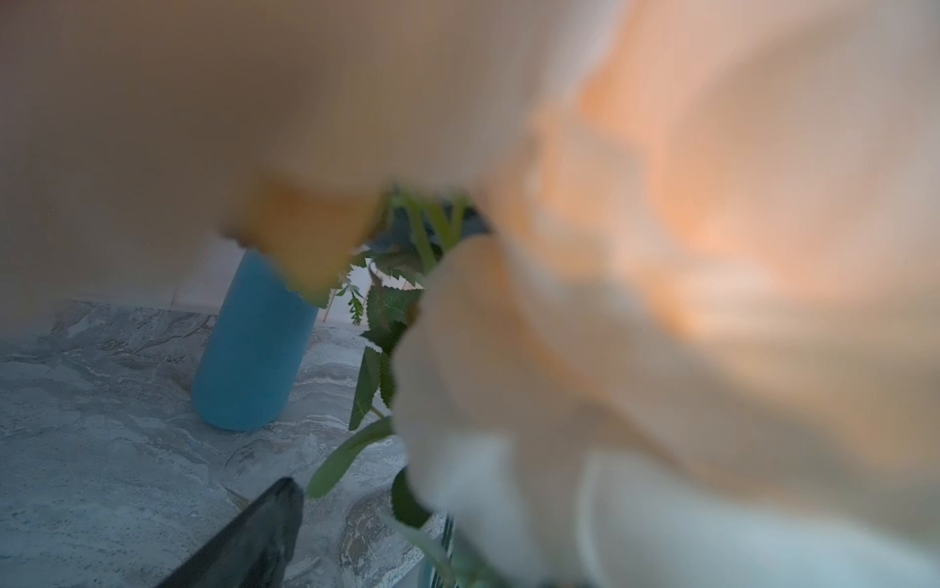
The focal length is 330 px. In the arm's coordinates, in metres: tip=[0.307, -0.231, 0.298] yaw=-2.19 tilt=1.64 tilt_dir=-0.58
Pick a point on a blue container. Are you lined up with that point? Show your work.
Blue container: pixel (246, 374)
Where the gripper would land if lowered vertically: below the picture
Gap right in the picture ≈ -0.138 m
Gap up in the picture ≈ 0.222 m
Picture right, in the arm's axes = (cos(yaw), sin(yaw)) = (cos(-2.19), sin(-2.19)) = (-0.580, -0.814)
Picture up, in the arm's axes = (-sin(yaw), cos(yaw)) = (0.814, -0.580)
Move = gap right × picture right + gap up × picture up = -0.138 × (-0.580, -0.814) + 0.222 × (0.814, -0.580) = (0.261, -0.016) m
Goal = tip + move = (0.307, -0.231) + (0.261, -0.016) = (0.568, -0.247) m
Distance to move = √(0.261² + (-0.016)²) = 0.261 m
Lined up (within 0.02 m)? 0.261 ≥ 0.02, so no
